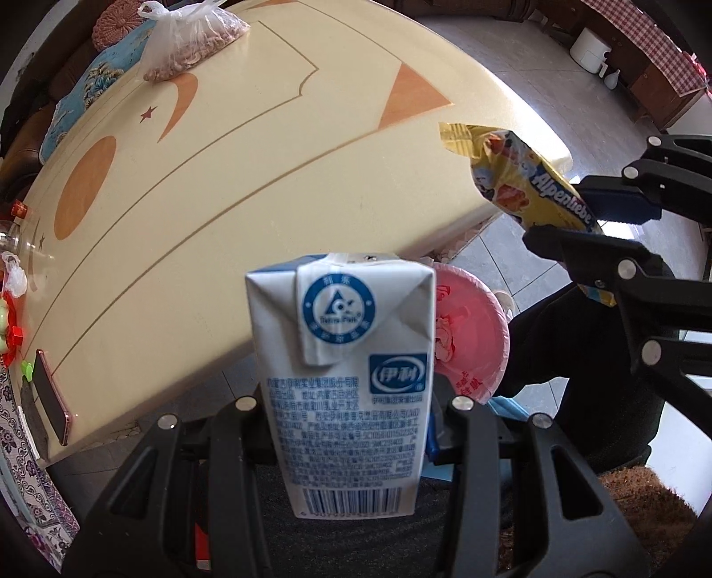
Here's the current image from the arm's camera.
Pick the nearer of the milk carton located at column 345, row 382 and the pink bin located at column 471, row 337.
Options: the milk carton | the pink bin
the milk carton

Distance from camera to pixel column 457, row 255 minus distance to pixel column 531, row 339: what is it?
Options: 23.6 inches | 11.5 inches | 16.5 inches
11.5 inches

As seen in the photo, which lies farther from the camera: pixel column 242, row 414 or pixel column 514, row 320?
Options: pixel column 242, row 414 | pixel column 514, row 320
pixel column 514, row 320

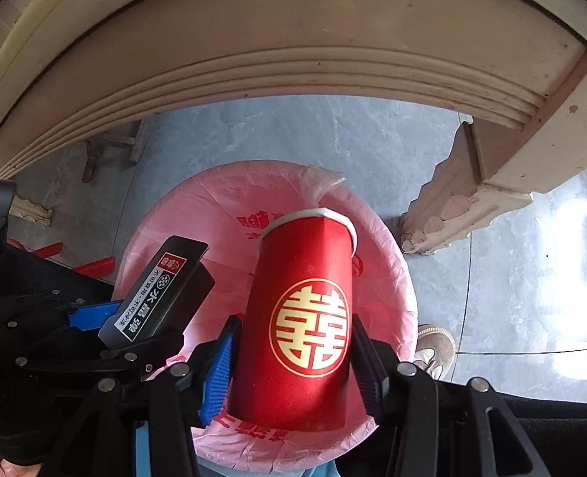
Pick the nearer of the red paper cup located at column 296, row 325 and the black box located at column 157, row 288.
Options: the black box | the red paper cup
the red paper cup

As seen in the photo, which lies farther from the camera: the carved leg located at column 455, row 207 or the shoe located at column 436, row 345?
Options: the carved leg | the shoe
the shoe

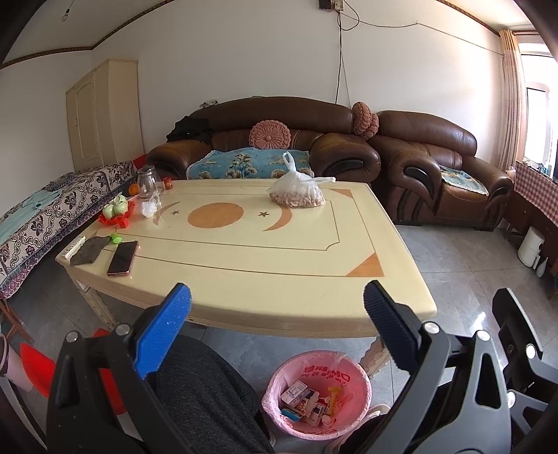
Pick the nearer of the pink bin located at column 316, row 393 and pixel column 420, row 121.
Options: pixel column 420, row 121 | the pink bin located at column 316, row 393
the pink bin located at column 316, row 393

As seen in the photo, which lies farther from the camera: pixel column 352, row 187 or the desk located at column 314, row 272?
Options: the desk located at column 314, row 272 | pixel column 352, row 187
pixel column 352, row 187

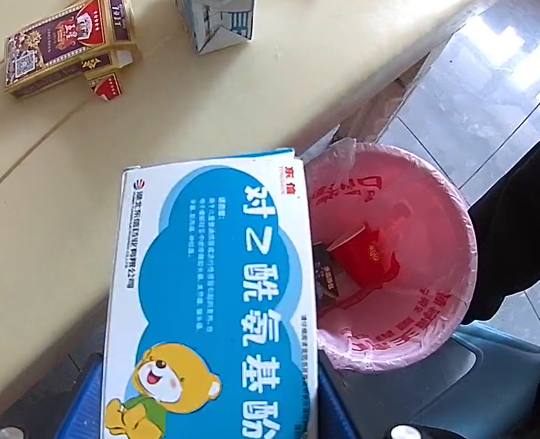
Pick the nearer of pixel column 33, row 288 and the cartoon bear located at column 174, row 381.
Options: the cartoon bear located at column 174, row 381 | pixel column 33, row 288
the cartoon bear located at column 174, row 381

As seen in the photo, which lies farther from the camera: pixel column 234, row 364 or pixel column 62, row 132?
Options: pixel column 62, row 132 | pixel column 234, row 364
pixel column 62, row 132

